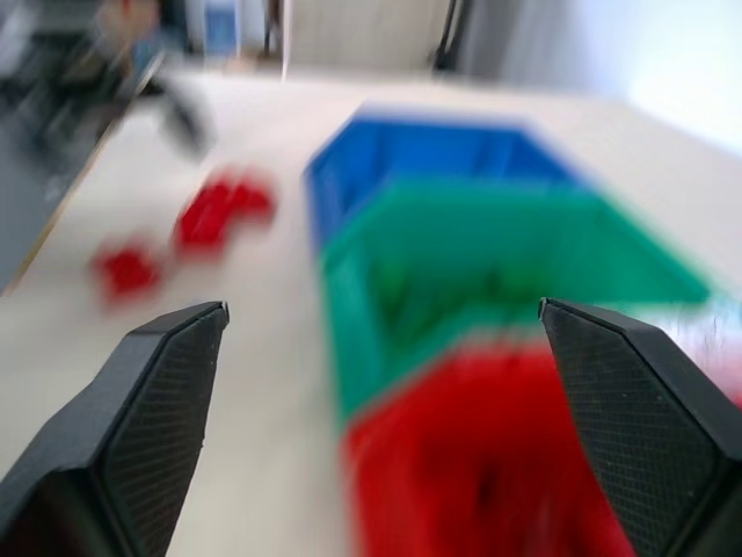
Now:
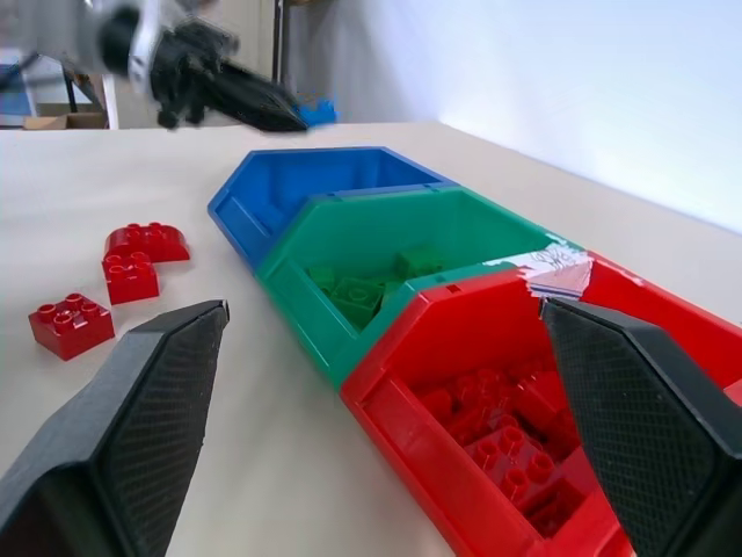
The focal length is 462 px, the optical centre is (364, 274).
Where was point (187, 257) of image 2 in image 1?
[266, 223]
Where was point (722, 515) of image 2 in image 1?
on the gripper
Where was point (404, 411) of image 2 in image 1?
[398, 498]
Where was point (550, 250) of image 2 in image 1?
[702, 315]
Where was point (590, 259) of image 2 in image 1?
out of view
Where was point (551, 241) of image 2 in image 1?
[709, 295]
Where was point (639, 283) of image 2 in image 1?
out of view
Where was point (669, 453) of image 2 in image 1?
on the gripper
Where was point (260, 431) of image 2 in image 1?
[252, 449]
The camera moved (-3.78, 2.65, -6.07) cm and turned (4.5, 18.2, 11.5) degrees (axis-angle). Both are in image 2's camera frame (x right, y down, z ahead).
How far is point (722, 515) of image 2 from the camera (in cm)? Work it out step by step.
Same point in image 1: it moves with the camera, so can't triangulate
Depth ≈ 5.8 cm
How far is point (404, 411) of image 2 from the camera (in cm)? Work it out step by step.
Same point in image 1: (398, 498)
Lens distortion: small
Without the rotation = (398, 498) rotated by (-4.5, -18.2, -11.5) degrees = (299, 551)
Disparity in y = 551 − 411 = 140 px
Pixels from centre = 551 − 274 = 277 px
Depth = (focal length × move down − pixels from centre × move ahead) / disparity = (462 × 2.65 − 277 × (-6.07)) / 140 = (1224.3 − (-1681.39)) / 140 = 2905.69 / 140 = 20.8 cm
